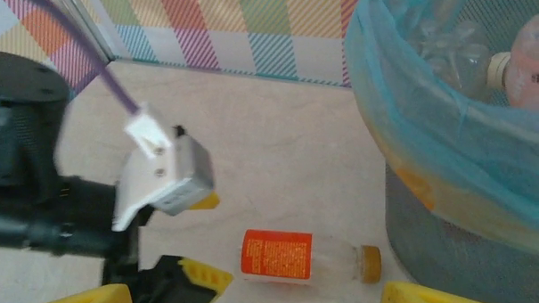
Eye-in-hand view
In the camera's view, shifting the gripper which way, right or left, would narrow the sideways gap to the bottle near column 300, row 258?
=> right
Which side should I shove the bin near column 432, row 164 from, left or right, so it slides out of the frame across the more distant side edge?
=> right
